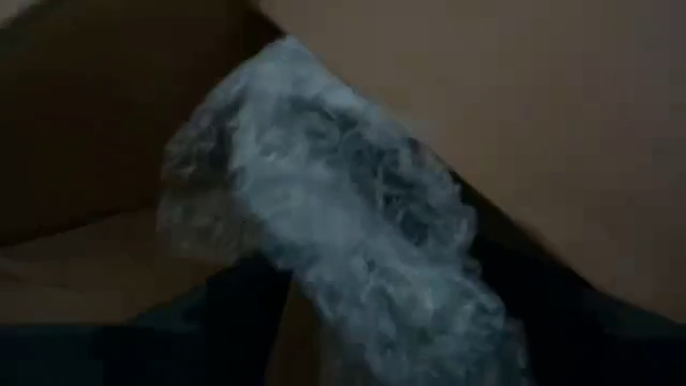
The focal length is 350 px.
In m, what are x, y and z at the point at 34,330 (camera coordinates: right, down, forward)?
(-0.031, 0.014, 0.035)

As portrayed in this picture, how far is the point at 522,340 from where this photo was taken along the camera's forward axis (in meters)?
0.074

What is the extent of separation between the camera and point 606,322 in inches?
2.26

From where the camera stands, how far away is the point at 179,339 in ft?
0.155

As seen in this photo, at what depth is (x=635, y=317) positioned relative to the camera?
0.059m

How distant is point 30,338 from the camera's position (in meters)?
0.035

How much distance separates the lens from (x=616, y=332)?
2.12 inches

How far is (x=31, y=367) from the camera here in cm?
3.6

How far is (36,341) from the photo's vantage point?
3.5 cm

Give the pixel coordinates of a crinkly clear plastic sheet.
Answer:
(343, 236)
